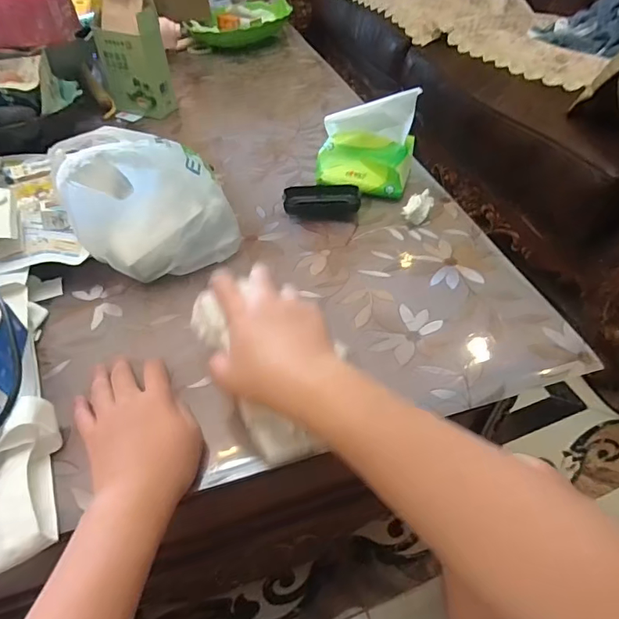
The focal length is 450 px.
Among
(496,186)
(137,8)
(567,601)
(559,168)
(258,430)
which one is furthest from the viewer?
(496,186)

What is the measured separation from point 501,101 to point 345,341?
99.5cm

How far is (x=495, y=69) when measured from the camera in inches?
47.36

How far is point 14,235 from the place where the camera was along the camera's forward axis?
0.545 metres

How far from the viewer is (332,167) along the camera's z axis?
676 millimetres

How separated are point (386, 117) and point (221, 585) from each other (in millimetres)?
725

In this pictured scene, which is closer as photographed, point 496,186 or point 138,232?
point 138,232

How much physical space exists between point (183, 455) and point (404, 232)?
1.356 ft

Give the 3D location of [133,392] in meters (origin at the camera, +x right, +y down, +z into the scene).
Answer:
(-0.166, 0.079, 0.427)

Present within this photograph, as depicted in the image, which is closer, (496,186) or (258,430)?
(258,430)

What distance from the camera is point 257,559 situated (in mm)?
670

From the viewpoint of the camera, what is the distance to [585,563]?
270mm

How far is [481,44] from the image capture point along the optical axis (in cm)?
129.1

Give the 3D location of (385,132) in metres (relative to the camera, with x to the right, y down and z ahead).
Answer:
(0.111, -0.258, 0.661)

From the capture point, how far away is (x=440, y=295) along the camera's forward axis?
21.55 inches

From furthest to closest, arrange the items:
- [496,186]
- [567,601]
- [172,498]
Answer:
[496,186] → [172,498] → [567,601]

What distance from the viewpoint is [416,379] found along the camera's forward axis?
0.468m

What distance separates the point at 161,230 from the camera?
1.751ft

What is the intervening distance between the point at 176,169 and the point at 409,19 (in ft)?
4.418

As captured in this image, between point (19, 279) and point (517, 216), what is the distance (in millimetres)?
1114

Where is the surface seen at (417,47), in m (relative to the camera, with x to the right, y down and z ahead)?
(0.346, -0.838, 1.448)

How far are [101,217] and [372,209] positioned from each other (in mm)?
372
